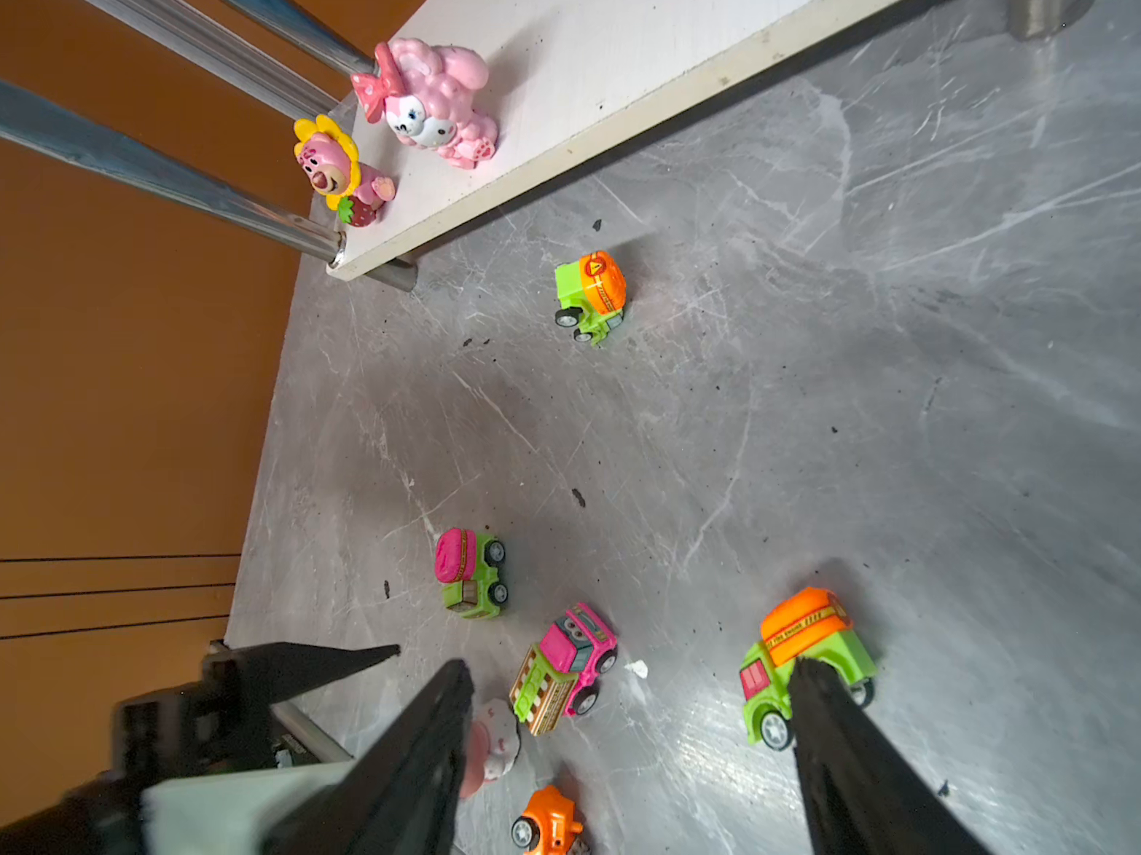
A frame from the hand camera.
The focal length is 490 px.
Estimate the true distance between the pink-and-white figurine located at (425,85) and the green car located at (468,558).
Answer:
23.9 cm
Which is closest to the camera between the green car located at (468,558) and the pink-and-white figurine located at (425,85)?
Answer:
That would be the pink-and-white figurine.
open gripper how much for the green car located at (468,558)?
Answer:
Roughly 3.6 cm.
